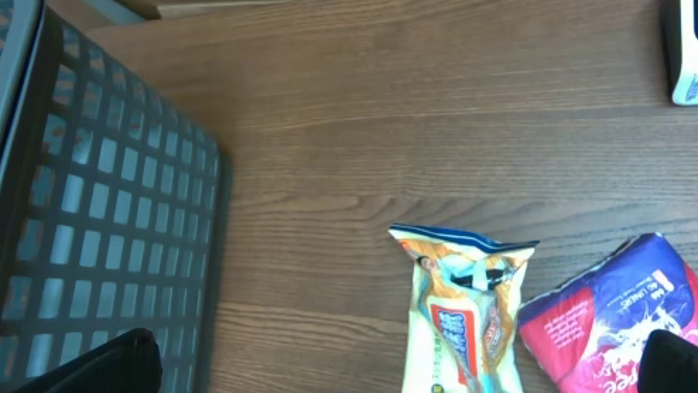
- In the direction the gripper is pointing, how far off is the basket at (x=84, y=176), in inches? Round it.
- 9 inches
- Is the basket located on the left relative to the gripper in this image? Write 1 for yes and 0 for no.
- 1
